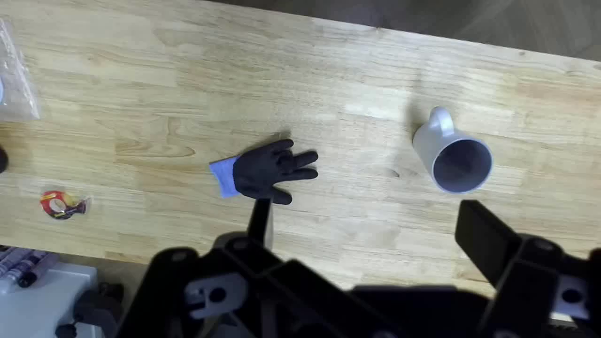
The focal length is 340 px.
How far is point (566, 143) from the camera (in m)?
0.59
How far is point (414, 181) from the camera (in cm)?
62.8
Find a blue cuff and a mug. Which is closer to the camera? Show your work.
Blue cuff: pixel (225, 177), depth ~ 62.8 cm
Mug: pixel (434, 141), depth ~ 50.5 cm
Depths: 50.5 < 62.8
Answer: mug
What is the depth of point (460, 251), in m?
0.69
